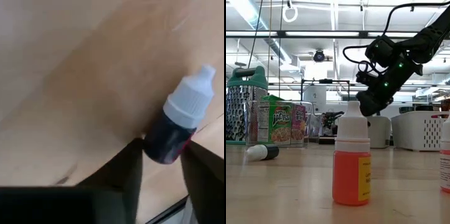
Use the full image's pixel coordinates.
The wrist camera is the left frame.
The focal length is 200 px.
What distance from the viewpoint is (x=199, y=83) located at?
73mm

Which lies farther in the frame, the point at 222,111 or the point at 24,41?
the point at 222,111

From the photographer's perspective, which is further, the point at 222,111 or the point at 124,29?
the point at 222,111

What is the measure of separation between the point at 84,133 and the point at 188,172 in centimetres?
5.0

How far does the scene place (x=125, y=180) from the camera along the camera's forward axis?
6.4cm

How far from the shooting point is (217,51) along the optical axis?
0.074 metres

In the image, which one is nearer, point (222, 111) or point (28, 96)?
point (28, 96)

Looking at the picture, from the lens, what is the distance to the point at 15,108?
74 millimetres

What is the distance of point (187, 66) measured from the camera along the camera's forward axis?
76 millimetres

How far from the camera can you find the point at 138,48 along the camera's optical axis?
6.8cm

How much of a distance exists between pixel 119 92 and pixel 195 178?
47 mm

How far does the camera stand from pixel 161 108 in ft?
0.282

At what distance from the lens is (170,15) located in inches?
2.47

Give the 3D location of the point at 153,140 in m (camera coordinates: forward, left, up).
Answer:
(0.089, -0.019, -0.013)

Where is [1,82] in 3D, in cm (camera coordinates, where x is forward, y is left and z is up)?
(6.9, 3.4, 0.9)
